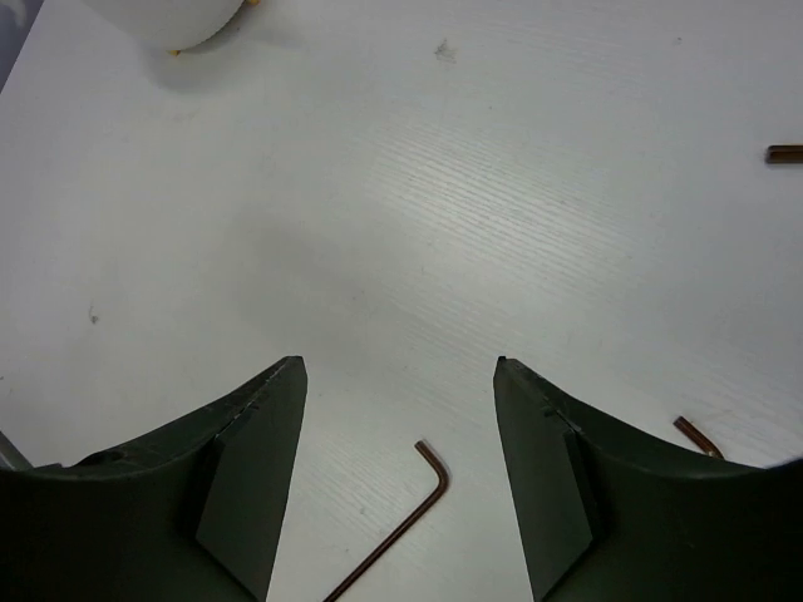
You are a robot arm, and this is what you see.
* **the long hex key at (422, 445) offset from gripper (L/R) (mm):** right: 14
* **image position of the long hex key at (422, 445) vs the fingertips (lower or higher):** lower
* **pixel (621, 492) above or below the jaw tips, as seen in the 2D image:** below
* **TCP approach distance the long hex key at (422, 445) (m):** 0.044
